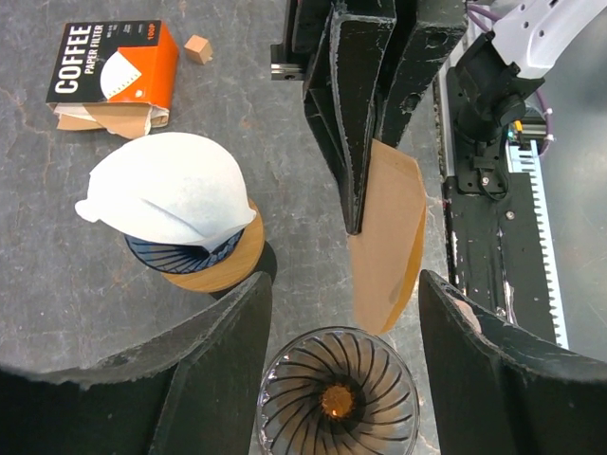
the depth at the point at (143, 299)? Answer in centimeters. 50.8
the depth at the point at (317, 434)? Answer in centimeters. 31.3
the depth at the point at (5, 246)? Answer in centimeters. 54.4
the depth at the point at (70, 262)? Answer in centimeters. 53.1
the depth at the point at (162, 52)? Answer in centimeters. 56.9
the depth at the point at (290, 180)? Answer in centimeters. 54.5
